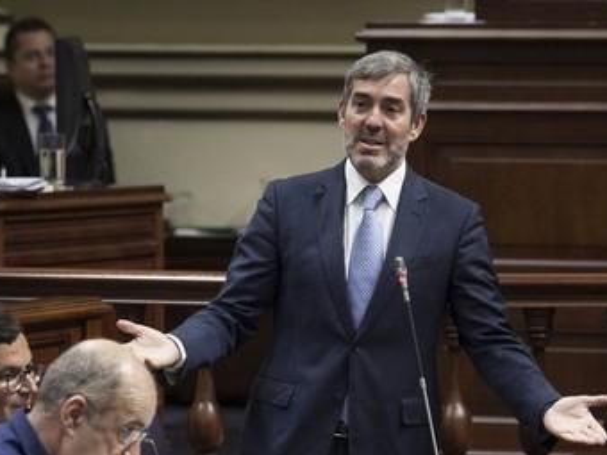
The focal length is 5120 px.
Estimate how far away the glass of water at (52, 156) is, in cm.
1584.4
